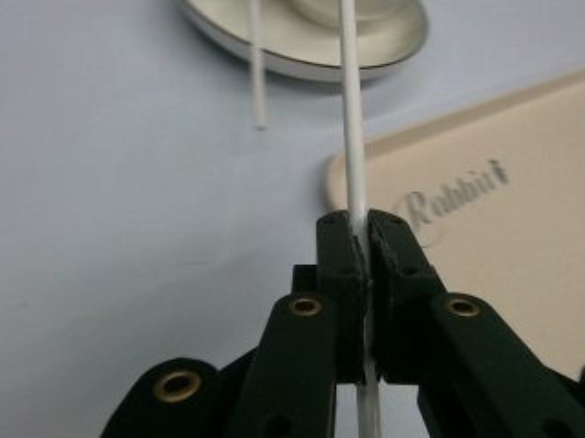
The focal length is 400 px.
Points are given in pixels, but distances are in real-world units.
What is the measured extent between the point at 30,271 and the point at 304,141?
0.486 ft

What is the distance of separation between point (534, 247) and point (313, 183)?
0.443 feet

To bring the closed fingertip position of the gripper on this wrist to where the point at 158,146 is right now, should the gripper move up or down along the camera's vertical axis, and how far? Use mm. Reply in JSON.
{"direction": "up", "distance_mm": 46}

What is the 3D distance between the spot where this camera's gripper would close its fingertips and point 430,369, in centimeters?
4.6

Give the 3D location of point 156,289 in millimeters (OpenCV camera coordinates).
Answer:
(-58, 30, 174)

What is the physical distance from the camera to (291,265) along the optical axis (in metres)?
0.19

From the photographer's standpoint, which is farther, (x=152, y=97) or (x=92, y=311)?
(x=152, y=97)

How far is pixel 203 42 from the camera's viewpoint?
0.874 feet

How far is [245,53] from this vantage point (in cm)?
23.2

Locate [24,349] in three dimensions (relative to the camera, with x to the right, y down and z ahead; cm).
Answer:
(-9.8, 4.8, 15.3)

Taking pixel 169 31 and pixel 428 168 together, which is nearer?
pixel 428 168

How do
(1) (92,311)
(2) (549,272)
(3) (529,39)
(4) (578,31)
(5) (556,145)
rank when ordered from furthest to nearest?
(4) (578,31) → (3) (529,39) → (5) (556,145) → (2) (549,272) → (1) (92,311)

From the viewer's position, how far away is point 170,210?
195mm

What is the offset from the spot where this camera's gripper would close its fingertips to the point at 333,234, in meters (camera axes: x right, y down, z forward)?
(-0.009, -0.004, -0.020)

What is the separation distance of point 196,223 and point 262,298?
0.05 meters

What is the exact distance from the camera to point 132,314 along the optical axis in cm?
16.6

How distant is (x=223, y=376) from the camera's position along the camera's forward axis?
6.3cm

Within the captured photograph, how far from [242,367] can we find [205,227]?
13.3 centimetres

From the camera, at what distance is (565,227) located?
0.23 m

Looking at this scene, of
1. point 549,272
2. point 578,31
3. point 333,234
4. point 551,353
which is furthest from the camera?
point 578,31

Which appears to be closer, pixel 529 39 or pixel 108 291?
pixel 108 291

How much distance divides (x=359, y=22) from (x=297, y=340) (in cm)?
28.5

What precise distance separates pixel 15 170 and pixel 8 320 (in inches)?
2.86

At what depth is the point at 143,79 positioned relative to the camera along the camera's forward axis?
23.9 centimetres

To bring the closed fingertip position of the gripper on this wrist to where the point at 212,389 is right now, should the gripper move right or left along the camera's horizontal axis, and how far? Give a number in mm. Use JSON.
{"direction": "left", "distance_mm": 30}

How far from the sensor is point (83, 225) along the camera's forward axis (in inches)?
7.22

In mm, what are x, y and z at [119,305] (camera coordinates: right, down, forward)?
(-70, 35, 167)
